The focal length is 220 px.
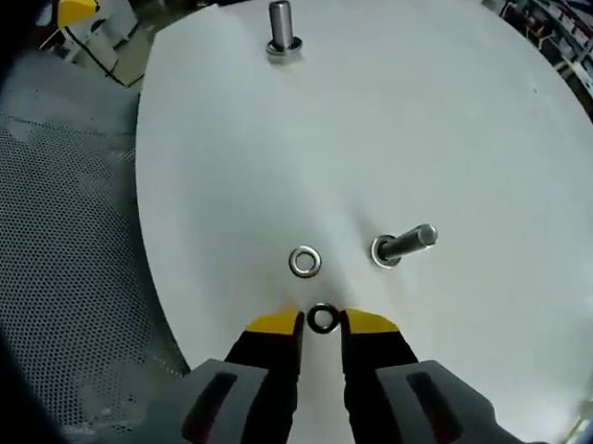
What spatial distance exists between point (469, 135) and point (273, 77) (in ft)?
0.63

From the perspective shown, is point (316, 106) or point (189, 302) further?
point (316, 106)

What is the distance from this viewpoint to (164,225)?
0.488 ft

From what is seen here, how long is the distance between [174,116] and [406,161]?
0.700 feet

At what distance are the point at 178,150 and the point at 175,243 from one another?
80 mm

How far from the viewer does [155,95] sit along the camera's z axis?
19.2cm

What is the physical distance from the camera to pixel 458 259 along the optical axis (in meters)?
0.12

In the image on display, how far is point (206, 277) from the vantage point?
13.7 centimetres

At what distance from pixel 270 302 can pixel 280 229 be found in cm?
4.7

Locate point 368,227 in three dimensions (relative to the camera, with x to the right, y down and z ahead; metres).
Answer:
(0.045, 0.003, 0.135)

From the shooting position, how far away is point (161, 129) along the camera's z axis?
174mm

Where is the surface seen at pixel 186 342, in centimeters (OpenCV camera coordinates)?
(-7.9, 8.6, 12.7)

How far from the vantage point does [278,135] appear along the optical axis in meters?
0.16

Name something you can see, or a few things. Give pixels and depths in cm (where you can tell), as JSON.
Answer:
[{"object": "grey mesh chair", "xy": [56, 226]}, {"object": "stud", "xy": [281, 29], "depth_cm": 14.4}, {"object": "dark washer", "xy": [322, 319], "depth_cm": 12.4}, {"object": "silver washer", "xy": [305, 261], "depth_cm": 13.3}]

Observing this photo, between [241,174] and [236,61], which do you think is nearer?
[241,174]

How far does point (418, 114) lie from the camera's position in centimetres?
15.3

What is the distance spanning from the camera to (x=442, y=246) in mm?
126

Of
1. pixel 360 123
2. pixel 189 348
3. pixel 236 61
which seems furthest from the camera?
pixel 236 61
